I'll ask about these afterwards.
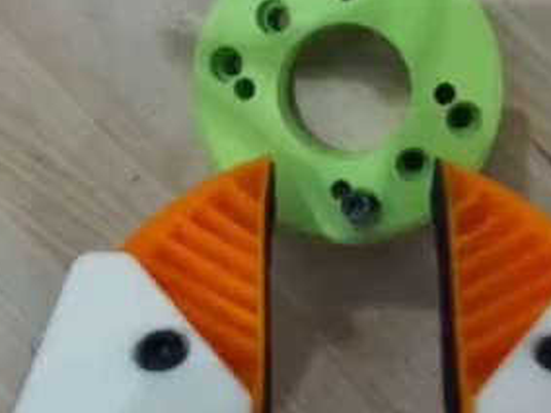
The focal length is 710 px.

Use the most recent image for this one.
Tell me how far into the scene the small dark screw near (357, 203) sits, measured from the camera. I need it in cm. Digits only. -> 20.8
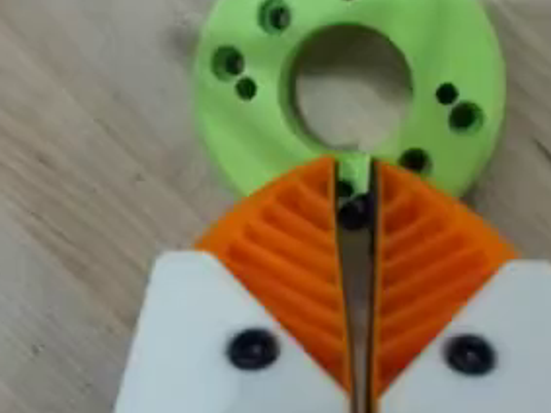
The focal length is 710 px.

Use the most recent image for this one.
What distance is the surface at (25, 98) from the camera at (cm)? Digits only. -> 24.1
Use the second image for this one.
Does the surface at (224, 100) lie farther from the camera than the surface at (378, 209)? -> Yes
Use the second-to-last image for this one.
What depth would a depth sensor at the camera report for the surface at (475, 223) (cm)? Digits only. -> 17.6
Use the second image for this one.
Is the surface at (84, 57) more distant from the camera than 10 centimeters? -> Yes
